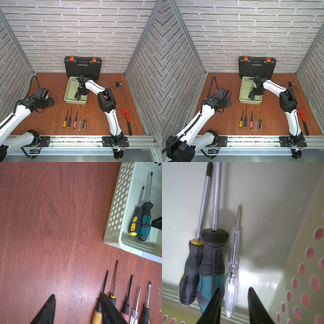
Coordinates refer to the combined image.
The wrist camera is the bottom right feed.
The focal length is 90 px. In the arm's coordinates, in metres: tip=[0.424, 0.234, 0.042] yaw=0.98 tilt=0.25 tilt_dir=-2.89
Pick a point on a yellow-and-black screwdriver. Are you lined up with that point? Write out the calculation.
Yellow-and-black screwdriver: at (191, 268)
Going straight down, the gripper lands at: (237, 280)
Gap right in the picture ≈ -0.051 m
Gap up in the picture ≈ 0.017 m
Picture right, in the arm's axes = (cos(yaw), sin(yaw)) = (cos(0.98), sin(0.98)) = (0.557, 0.830)
Picture up, in the arm's axes = (-sin(yaw), cos(yaw)) = (-0.830, 0.557)
Move = gap right · picture right + gap up · picture up = -0.051 · (0.557, 0.830) + 0.017 · (-0.830, 0.557) = (-0.043, -0.033) m
Goal = tip + move = (0.424, 0.234) + (-0.043, -0.033) = (0.381, 0.201) m
Length of the move = √((-0.043)² + (-0.033)²) = 0.054 m
Lined up (within 0.02 m)? 0.054 ≥ 0.02, so no
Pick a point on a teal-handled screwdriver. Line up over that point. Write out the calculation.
Teal-handled screwdriver: at (211, 263)
Going straight down, the gripper lands at: (237, 280)
Gap right in the picture ≈ -0.022 m
Gap up in the picture ≈ 0.031 m
Picture right, in the arm's axes = (cos(yaw), sin(yaw)) = (cos(0.98), sin(0.98)) = (0.557, 0.830)
Picture up, in the arm's axes = (-sin(yaw), cos(yaw)) = (-0.830, 0.557)
Move = gap right · picture right + gap up · picture up = -0.022 · (0.557, 0.830) + 0.031 · (-0.830, 0.557) = (-0.038, -0.001) m
Goal = tip + move = (0.424, 0.234) + (-0.038, -0.001) = (0.386, 0.233) m
Length of the move = √((-0.038)² + (-0.001)²) = 0.038 m
Lined up already (within 0.02 m)? 0.038 ≥ 0.02, so no
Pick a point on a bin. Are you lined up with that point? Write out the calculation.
Bin: at (264, 218)
Going straight down, the gripper lands at: (237, 280)
Gap right in the picture ≈ 0.027 m
Gap up in the picture ≈ 0.070 m
Picture right, in the arm's axes = (cos(yaw), sin(yaw)) = (cos(0.98), sin(0.98)) = (0.557, 0.830)
Picture up, in the arm's axes = (-sin(yaw), cos(yaw)) = (-0.830, 0.557)
Move = gap right · picture right + gap up · picture up = 0.027 · (0.557, 0.830) + 0.070 · (-0.830, 0.557) = (-0.043, 0.061) m
Goal = tip + move = (0.424, 0.234) + (-0.043, 0.061) = (0.381, 0.295) m
Length of the move = √((-0.043)² + 0.061²) = 0.075 m
Lined up (within 0.02 m)? 0.075 ≥ 0.02, so no
